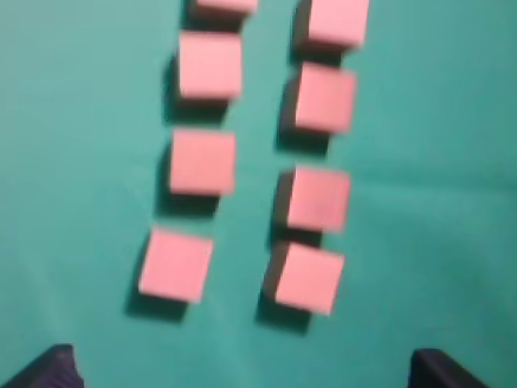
- how wide is the small wooden cube at x=311, y=194, more than 0.6 inches? Write 1 for yes and 0 for no.
- 1
- How far from the camera would you say the pink-topped cube at x=178, y=258 is? No need to be exact.
- Approx. 11 inches.
- How far is the small wooden cube at x=311, y=194 from me, looking through this camera? No need to be exact.
- Approx. 11 inches.
- In this image, is the pink-topped cube at x=178, y=258 narrower than 3 inches? Write 1 for yes and 0 for no.
- 1
